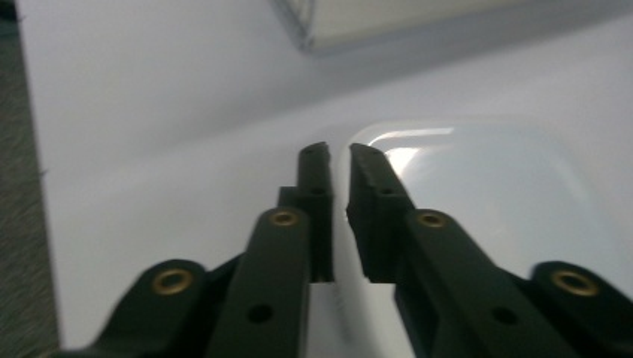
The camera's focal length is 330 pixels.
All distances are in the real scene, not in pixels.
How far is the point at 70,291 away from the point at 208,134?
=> 107 mm
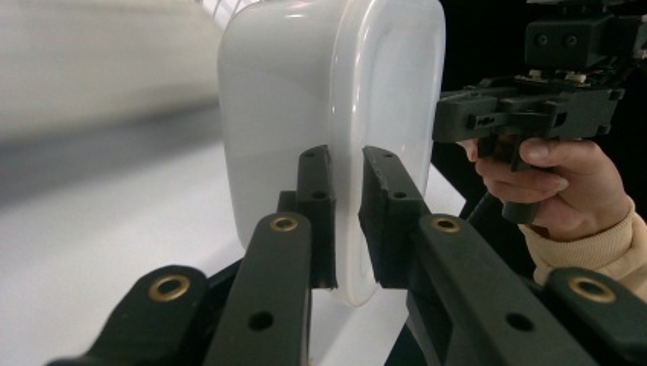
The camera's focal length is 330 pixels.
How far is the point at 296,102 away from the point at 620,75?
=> 225 mm
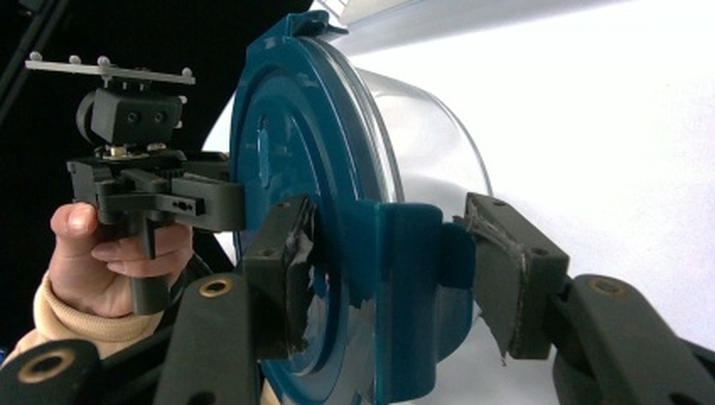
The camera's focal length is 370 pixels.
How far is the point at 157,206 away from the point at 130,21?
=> 1052 mm
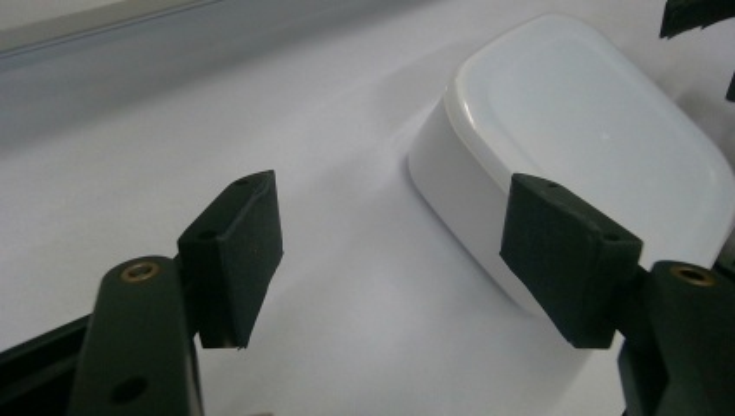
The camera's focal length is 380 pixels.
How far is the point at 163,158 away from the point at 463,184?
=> 131 mm
